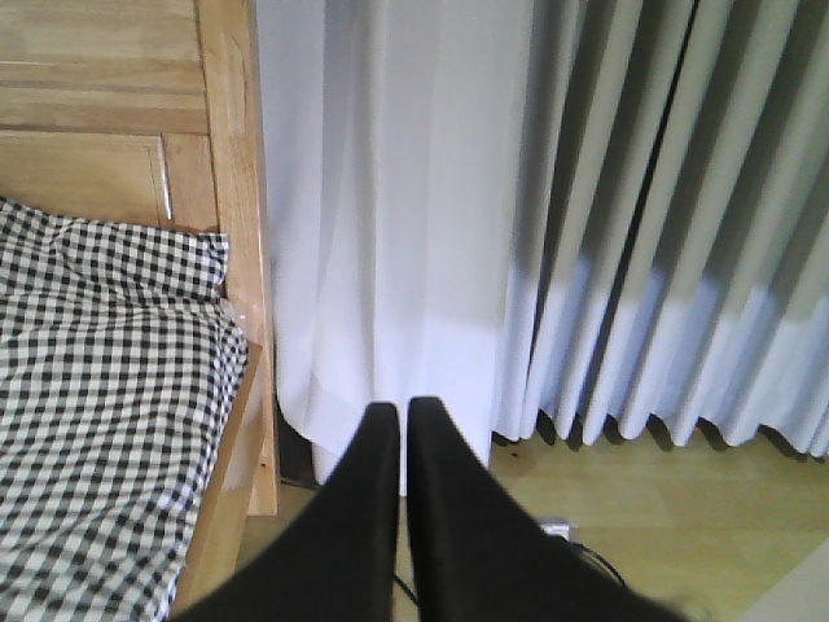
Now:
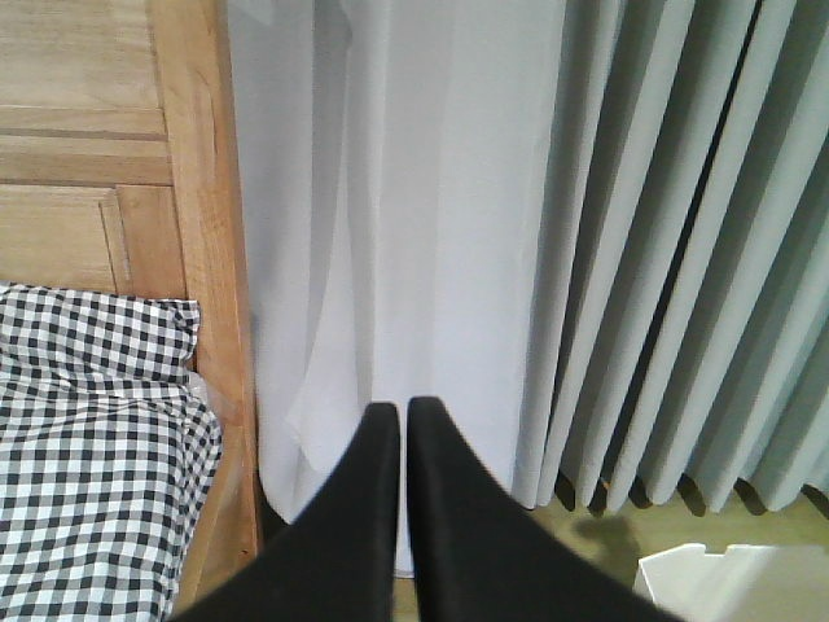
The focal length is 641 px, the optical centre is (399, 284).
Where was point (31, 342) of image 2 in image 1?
[93, 263]
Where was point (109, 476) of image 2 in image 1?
[164, 359]
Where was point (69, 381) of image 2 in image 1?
[123, 296]
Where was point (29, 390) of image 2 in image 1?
[93, 299]
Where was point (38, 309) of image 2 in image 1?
[97, 237]
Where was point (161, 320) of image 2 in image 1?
[198, 250]
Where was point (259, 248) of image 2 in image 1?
[278, 194]
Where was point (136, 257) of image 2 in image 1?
[177, 196]
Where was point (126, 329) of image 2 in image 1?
[169, 256]
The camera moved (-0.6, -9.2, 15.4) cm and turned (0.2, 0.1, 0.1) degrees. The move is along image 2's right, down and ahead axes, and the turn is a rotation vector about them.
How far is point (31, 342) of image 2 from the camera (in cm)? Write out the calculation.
Same point in image 1: (93, 263)
Lens distortion: small
With the camera's turn undone = (93, 263) rotated by (-0.2, -0.1, -0.1) degrees = (92, 266)
Disparity in y = 266 - 342 = -76 px
Pixels from centre = 266 - 284 = -18 px
Depth = (focal length · move down - pixels from centre · move ahead) / disparity = (641 · (-9.2) - (-18) · 15.4) / (-76) = (-5897.2 - (-277.2)) / (-76) = -5620 / (-76) = 73.9 cm
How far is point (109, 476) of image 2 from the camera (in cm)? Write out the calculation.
Same point in image 1: (164, 359)
Lens distortion: small
With the camera's turn undone = (164, 359) rotated by (-0.2, -0.1, -0.1) degrees = (163, 362)
Disparity in y = 362 - 476 = -114 px
Pixels from centre = 362 - 284 = 78 px
Depth = (focal length · move down - pixels from centre · move ahead) / disparity = (641 · (-9.2) - 78 · 15.4) / (-114) = (-5897.2 - 1201.2) / (-114) = -7098.4 / (-114) = 62.3 cm
